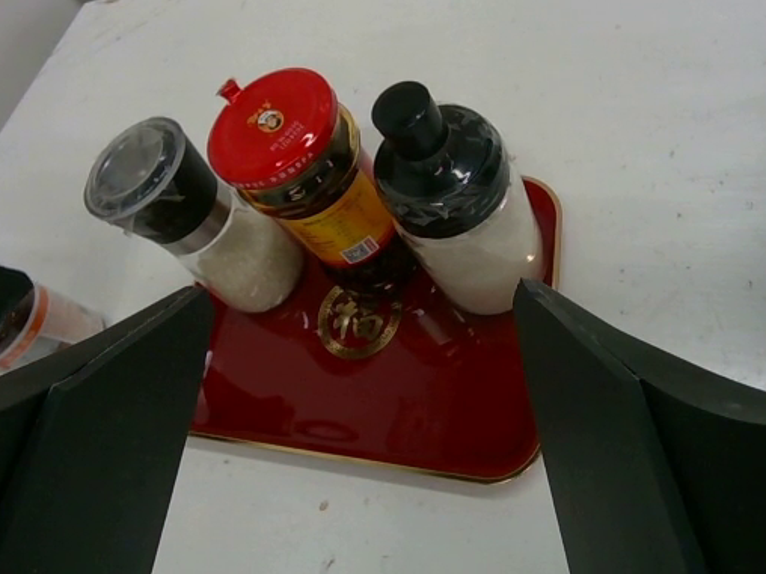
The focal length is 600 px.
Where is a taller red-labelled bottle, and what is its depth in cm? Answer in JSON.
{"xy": [282, 145], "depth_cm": 25.7}
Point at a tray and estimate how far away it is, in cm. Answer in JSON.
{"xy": [419, 387], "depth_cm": 32.0}
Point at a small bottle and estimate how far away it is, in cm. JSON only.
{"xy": [450, 187], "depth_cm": 24.1}
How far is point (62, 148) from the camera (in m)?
0.597
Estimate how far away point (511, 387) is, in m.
0.301
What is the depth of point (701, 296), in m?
0.291
